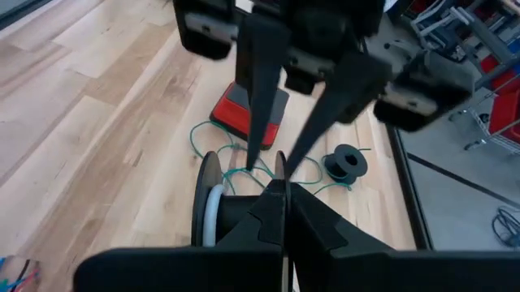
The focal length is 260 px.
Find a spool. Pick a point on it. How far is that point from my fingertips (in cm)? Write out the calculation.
Where the fingertips would meet: at (286, 192), depth ≈ 10.9 cm
Spool: at (345, 163), depth ≈ 45.3 cm
Ahead = object depth − fingertip depth = 45.3 − 10.9 = 34.4 cm
Right of the fingertips ≈ 13.5 cm
Down from the fingertips ≈ 0.9 cm
Straight-line distance = √(ahead² + right² + down²) = √(34.4² + 13.5² + 0.9²) = 37.0 cm
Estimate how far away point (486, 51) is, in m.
2.984
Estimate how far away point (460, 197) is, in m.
2.041
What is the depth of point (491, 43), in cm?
277.7
